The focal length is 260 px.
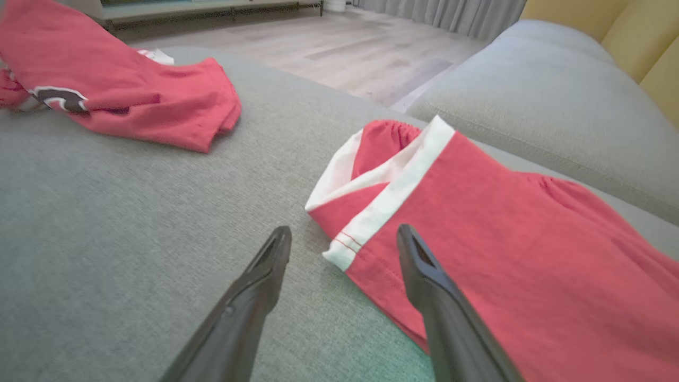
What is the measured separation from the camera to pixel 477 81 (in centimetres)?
53.0

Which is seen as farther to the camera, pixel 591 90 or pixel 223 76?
pixel 591 90

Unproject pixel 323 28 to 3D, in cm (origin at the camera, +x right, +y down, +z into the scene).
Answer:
(-13.9, -156.9, 220.5)

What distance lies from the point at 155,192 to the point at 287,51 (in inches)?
70.43

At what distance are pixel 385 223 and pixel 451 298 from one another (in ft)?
0.25

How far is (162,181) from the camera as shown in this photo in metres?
0.19

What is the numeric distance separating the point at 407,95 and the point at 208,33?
4.732 feet

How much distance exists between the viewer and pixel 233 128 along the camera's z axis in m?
0.24

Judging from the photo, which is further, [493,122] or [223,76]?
[493,122]

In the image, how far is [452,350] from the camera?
6.0 centimetres

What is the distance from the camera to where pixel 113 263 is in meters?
0.14

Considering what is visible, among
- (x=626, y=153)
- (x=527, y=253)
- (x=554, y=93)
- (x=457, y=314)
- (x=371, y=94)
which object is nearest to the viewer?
(x=457, y=314)

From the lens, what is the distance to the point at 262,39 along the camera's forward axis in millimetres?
1774

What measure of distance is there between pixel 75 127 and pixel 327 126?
0.23m

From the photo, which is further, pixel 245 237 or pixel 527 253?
pixel 245 237

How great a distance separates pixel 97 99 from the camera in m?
0.21

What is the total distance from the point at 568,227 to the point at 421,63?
2.01 metres

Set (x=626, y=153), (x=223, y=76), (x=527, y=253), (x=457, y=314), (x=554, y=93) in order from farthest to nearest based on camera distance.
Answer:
(x=554, y=93), (x=626, y=153), (x=223, y=76), (x=527, y=253), (x=457, y=314)

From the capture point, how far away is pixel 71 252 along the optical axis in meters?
0.15

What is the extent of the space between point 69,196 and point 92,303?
95 mm

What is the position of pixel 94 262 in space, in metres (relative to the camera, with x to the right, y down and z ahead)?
(-0.140, 0.029, 0.144)

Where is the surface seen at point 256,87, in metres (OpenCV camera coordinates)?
(-0.106, -0.158, 0.329)

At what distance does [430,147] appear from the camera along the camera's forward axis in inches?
6.05
